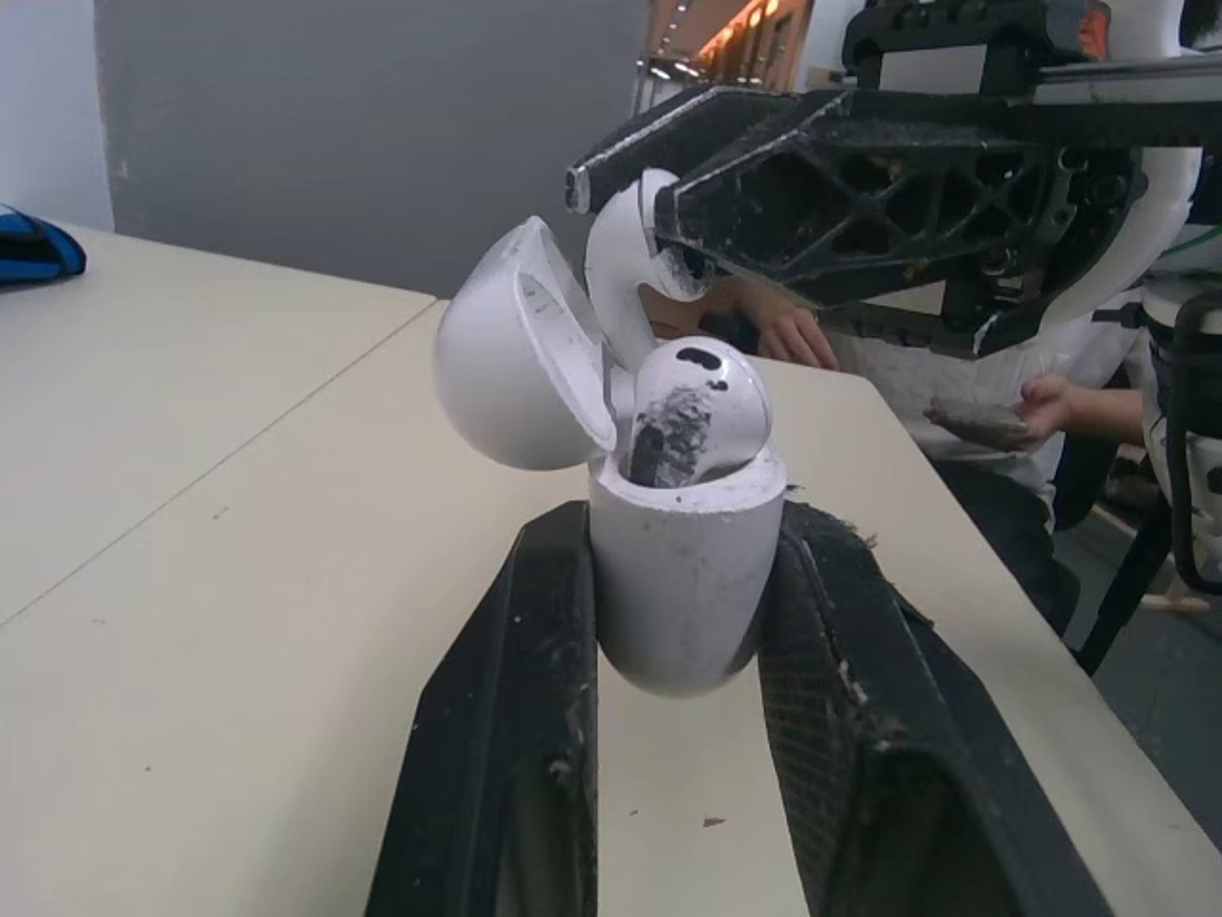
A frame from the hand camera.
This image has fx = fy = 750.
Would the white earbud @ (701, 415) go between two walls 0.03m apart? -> yes
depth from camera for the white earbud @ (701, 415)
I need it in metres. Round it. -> The white earbud @ (701, 415) has a depth from the camera of 0.07m.
